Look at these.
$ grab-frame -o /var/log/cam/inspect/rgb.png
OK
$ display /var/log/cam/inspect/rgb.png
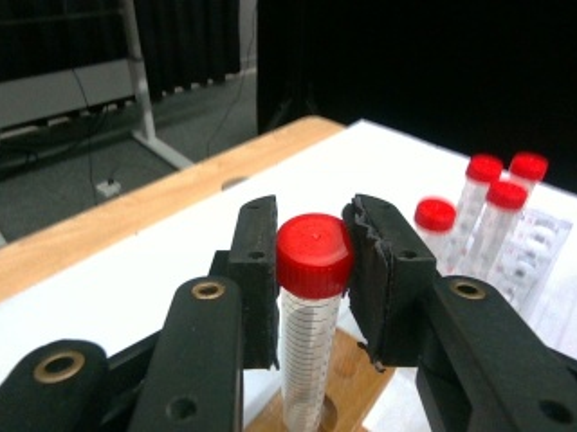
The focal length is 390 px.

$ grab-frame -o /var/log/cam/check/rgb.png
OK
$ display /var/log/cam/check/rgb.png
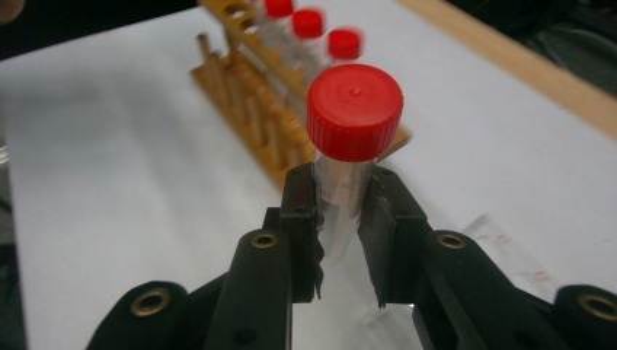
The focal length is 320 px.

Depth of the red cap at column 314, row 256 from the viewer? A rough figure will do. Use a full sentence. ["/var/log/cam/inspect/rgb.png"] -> The range from the camera to the red cap at column 314, row 256 is 3 inches.
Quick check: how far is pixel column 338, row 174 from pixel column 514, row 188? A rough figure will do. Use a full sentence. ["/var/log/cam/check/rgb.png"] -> The direct distance between pixel column 338, row 174 and pixel column 514, row 188 works out to 11 inches.
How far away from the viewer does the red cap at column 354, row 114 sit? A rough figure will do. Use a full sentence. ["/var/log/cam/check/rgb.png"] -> Measured from the camera, the red cap at column 354, row 114 is 2 inches away.
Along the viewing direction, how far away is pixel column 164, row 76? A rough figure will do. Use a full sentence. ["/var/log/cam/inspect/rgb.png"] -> The depth of pixel column 164, row 76 is 88 inches.
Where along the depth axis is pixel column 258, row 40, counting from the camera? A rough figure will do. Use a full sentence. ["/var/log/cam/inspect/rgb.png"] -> The estimated depth of pixel column 258, row 40 from the camera is 56 inches.
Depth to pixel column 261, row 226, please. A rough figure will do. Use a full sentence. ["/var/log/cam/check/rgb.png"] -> The camera's distance to pixel column 261, row 226 comes out to 10 inches.
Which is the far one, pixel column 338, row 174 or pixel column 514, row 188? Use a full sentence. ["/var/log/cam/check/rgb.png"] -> Of pixel column 338, row 174 and pixel column 514, row 188, the more remote from the camera is pixel column 514, row 188.
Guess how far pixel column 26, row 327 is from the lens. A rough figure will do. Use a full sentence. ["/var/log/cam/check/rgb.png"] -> The estimated depth of pixel column 26, row 327 from the camera is 8 inches.
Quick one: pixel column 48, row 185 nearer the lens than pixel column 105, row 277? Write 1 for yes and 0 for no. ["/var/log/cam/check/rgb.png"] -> 0
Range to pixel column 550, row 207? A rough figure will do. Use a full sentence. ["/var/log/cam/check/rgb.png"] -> Looking through the camera, pixel column 550, row 207 is about 10 inches away.
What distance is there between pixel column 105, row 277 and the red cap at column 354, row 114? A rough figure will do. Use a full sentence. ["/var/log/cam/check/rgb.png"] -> The vector from pixel column 105, row 277 to the red cap at column 354, row 114 has a length of 10 inches.
